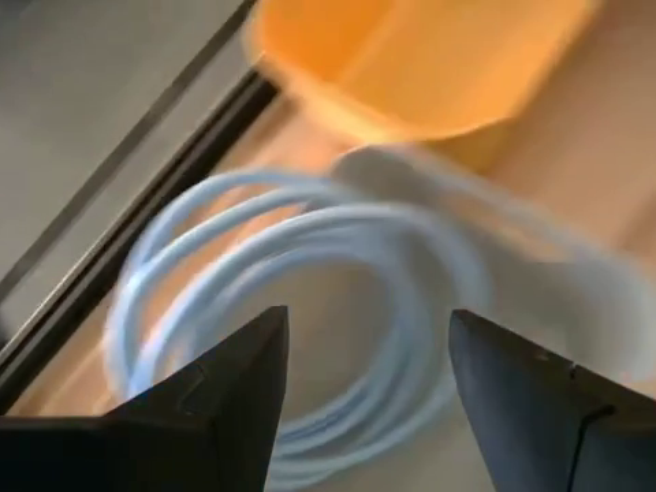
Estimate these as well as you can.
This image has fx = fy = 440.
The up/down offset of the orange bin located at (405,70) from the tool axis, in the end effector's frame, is 6.8 cm up.
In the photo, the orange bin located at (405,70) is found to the right of the gripper.
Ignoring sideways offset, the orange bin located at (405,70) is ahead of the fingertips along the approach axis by 22.3 cm.
